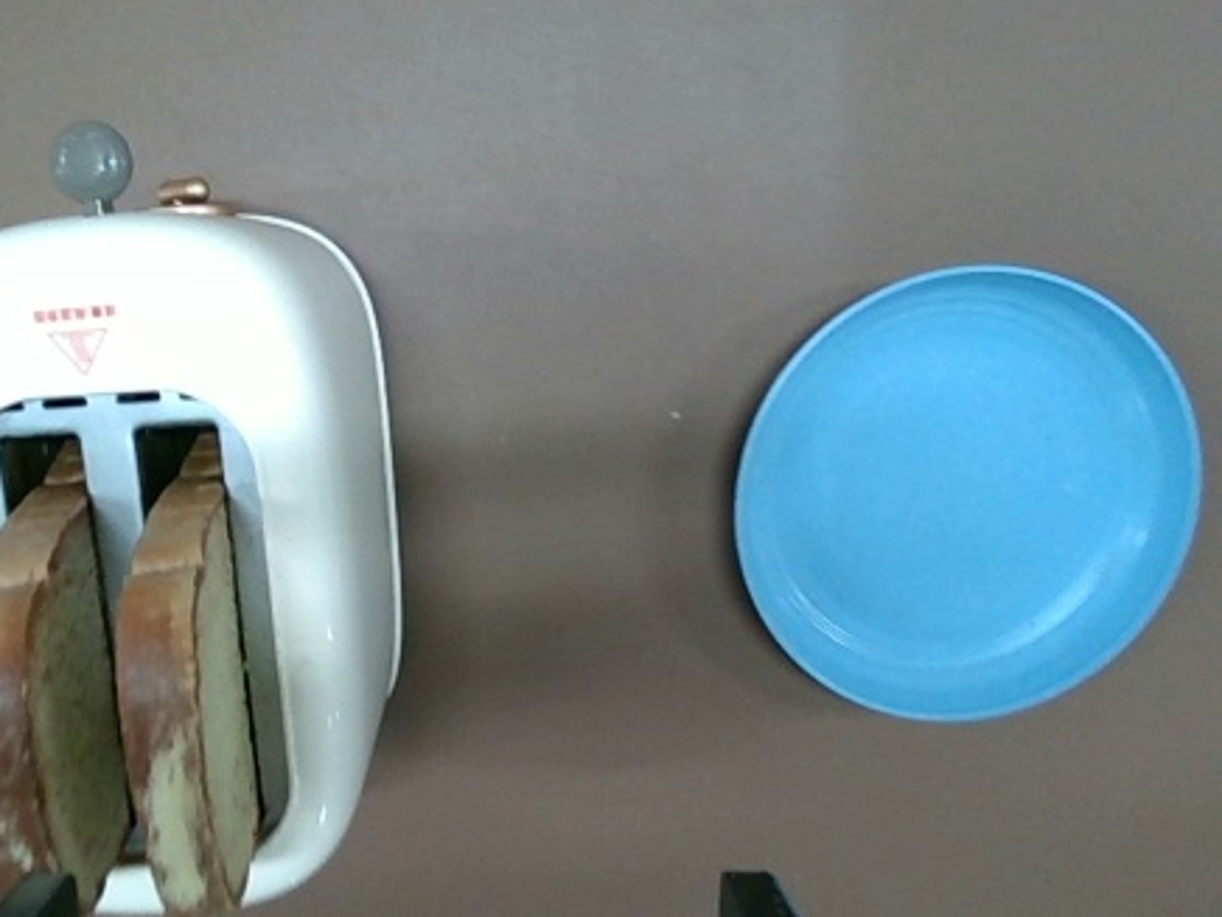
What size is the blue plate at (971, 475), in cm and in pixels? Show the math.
Real size ≈ 19.5 cm
Edges: (738, 493), (1198, 493)
Apparent size = 1198 − 738 = 460 px
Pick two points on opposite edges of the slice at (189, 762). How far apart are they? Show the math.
Real size ≈ 11.2 cm
Edges: (160, 495), (206, 913)
Apparent size = √((206 − 160)² + (913 − 495)²) = 421 px
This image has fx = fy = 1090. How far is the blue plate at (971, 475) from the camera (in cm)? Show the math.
Depth = focal length × real size ÷ apparent size = 1090 × 19.5 ÷ 460 = 46.2 cm
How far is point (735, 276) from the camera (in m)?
0.463
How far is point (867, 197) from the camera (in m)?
0.457
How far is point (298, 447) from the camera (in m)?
0.322
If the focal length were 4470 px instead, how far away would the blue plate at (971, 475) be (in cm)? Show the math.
Depth = focal length × real size ÷ apparent size = 4470 × 19.5 ÷ 460 = 189.5 cm
